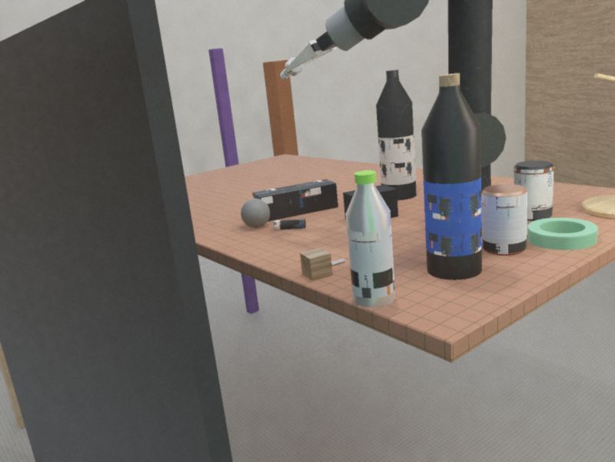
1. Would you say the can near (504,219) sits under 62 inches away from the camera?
Yes
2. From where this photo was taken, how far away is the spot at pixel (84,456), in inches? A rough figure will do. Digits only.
40
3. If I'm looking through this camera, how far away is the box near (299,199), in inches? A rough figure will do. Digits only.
52
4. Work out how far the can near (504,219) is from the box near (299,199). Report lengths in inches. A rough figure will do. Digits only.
21
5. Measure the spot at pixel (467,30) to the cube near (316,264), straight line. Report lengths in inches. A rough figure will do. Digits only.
20
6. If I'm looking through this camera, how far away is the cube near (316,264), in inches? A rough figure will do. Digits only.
36
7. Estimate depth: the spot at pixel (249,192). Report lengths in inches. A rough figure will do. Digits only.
65
